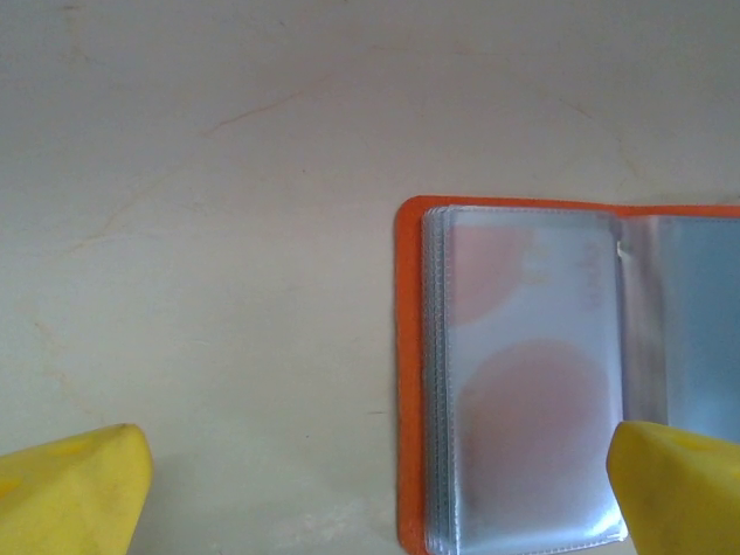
What depth would a depth sensor at the camera report for the spot at column 178, row 123, in mm?
Answer:
118 mm.
How far away does the spot at column 91, row 393 sit from the point where this was shot, in mm?
Answer:
109 mm.
Estimate depth: the pale red-dot card seen at column 527, row 406. I need it in mm.
Answer:
127 mm.
